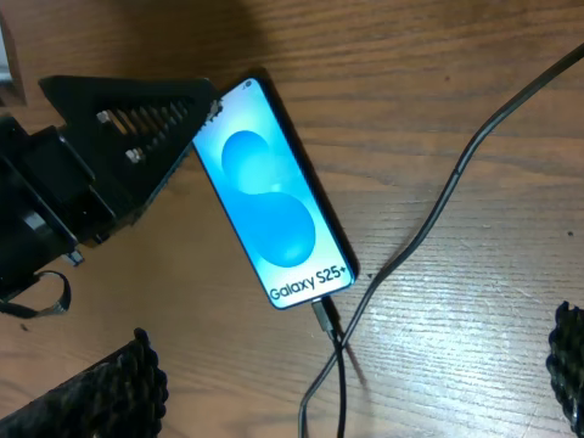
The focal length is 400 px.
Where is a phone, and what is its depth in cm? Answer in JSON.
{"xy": [254, 159], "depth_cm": 27.3}
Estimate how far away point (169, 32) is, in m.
0.29
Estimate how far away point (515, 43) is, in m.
0.21
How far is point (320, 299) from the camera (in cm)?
28.5
